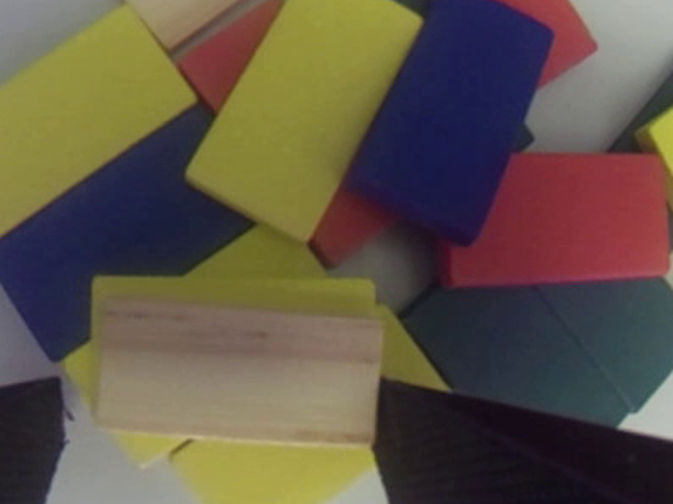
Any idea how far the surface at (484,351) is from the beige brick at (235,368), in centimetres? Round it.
4
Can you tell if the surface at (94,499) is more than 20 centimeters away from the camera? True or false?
False
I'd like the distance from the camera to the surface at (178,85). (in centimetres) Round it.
12
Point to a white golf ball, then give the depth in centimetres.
White golf ball not found
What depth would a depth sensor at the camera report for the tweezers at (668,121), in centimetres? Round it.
Not in the image
